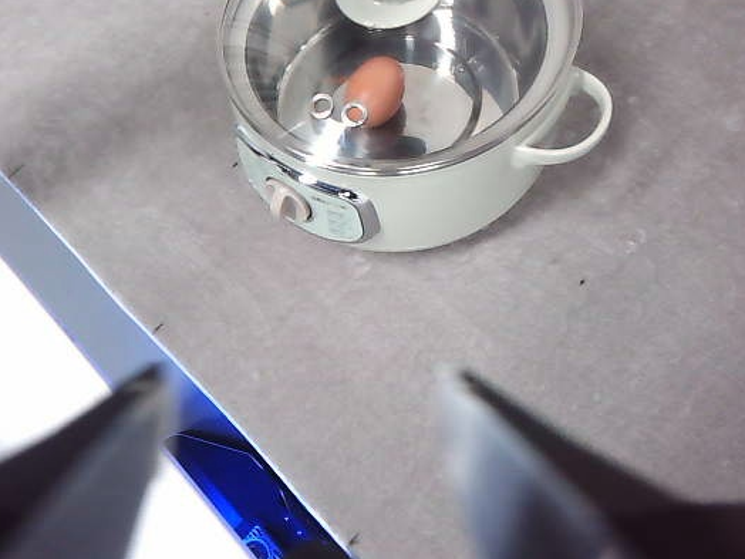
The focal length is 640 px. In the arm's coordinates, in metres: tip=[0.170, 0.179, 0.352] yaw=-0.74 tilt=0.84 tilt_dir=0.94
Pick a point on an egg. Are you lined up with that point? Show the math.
Egg: pixel (374, 88)
Where the gripper would land, going straight down: (358, 517)
Gap right in the picture: about 0.022 m
Gap up in the picture: about 0.276 m
Picture right, in the arm's axes = (cos(yaw), sin(yaw)) = (cos(-0.74), sin(-0.74)) = (0.738, -0.674)
Picture up, in the arm's axes = (-sin(yaw), cos(yaw)) = (0.674, 0.738)
Move = gap right * picture right + gap up * picture up = 0.022 * (0.738, -0.674) + 0.276 * (0.674, 0.738) = (0.202, 0.189) m
Target = tip + move = (0.170, 0.179) + (0.202, 0.189) = (0.372, 0.368) m
Distance to move = sqrt(0.202^2 + 0.189^2) = 0.277 m
Lined up (within 0.02 m)? 0.277 >= 0.02, so no
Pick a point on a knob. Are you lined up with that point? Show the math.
Knob: pixel (286, 205)
Where the gripper would land, going straight down: (358, 517)
Gap right in the picture: about -0.042 m
Gap up in the picture: about 0.189 m
Picture right, in the arm's axes = (cos(yaw), sin(yaw)) = (cos(-0.74), sin(-0.74)) = (0.738, -0.674)
Picture up, in the arm's axes = (-sin(yaw), cos(yaw)) = (0.674, 0.738)
Move = gap right * picture right + gap up * picture up = -0.042 * (0.738, -0.674) + 0.189 * (0.674, 0.738) = (0.096, 0.168) m
Target = tip + move = (0.170, 0.179) + (0.096, 0.168) = (0.266, 0.347) m
Distance to move = sqrt(0.096^2 + 0.168^2) = 0.193 m
Lined up (within 0.02 m)? 0.193 >= 0.02, so no
